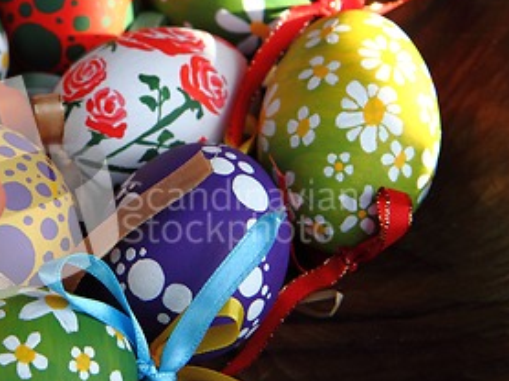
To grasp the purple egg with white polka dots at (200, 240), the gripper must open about 4.3 cm.
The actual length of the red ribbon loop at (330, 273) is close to 6.2 cm.
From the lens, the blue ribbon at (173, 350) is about 38.2 cm away.
